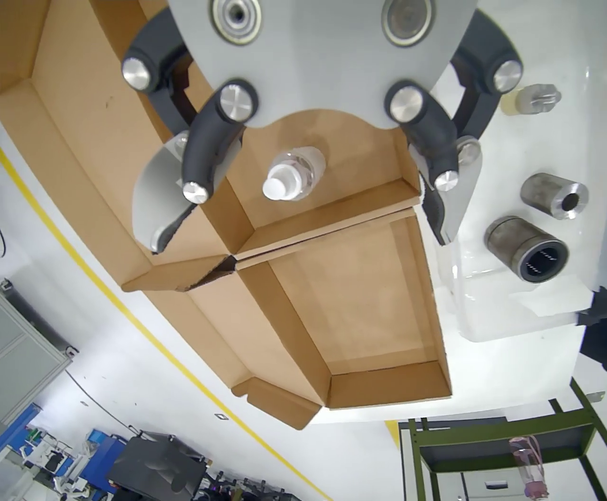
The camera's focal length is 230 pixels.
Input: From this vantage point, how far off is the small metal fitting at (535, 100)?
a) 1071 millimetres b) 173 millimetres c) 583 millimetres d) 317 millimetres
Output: b)
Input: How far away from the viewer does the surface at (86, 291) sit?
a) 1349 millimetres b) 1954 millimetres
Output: a)
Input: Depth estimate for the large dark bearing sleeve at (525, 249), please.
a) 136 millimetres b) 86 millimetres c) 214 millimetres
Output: c)
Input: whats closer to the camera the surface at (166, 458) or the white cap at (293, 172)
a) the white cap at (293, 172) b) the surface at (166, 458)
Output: a)
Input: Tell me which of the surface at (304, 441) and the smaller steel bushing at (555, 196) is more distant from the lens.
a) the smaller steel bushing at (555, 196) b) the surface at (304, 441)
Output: b)
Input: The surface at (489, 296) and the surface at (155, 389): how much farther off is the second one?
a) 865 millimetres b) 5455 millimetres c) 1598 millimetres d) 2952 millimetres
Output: c)
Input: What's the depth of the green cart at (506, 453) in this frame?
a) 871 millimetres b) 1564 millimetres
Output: a)
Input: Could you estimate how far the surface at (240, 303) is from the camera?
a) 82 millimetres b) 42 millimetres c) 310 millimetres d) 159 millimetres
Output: c)
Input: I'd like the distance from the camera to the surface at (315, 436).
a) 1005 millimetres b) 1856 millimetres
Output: b)
